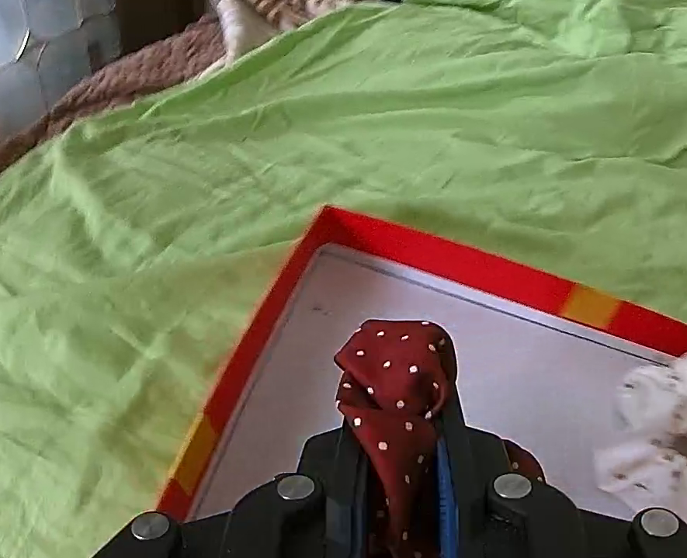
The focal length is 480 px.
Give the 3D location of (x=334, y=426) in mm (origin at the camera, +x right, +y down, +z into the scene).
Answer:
(-4, 56, 176)

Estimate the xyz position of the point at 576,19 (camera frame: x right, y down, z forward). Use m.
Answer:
(0.241, -0.281, 0.412)

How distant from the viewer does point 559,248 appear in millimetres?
262

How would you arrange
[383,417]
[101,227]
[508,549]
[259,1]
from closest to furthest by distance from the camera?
[508,549], [383,417], [101,227], [259,1]

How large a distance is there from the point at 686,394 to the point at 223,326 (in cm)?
20.4

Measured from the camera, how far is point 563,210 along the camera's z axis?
0.949 feet

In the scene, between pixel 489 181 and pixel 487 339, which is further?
pixel 489 181

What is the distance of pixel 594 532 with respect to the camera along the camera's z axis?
6.4 cm

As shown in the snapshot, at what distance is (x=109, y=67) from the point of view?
411 mm

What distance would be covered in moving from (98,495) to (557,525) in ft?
0.52

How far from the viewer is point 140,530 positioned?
0.219 feet

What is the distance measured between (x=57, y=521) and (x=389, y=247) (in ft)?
0.62

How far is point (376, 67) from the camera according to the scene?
0.38 meters

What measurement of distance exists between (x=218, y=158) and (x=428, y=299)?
16.4 centimetres

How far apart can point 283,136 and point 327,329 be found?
17.6 cm

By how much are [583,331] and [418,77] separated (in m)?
0.26

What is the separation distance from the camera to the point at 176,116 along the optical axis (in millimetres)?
327

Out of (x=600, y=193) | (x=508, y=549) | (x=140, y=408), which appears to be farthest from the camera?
(x=600, y=193)

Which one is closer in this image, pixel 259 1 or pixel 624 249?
pixel 624 249

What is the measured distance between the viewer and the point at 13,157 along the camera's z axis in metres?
0.32

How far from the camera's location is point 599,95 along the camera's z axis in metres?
0.35

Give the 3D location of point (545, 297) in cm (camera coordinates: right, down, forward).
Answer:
(9.6, 0.9, 21.5)

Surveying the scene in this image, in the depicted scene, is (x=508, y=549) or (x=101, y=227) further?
(x=101, y=227)
